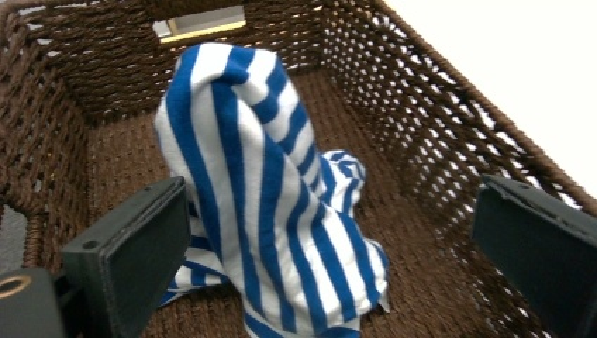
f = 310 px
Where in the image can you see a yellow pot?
yellow pot not visible

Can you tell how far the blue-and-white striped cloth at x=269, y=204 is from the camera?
13.2 cm

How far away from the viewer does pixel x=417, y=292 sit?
21.7 cm

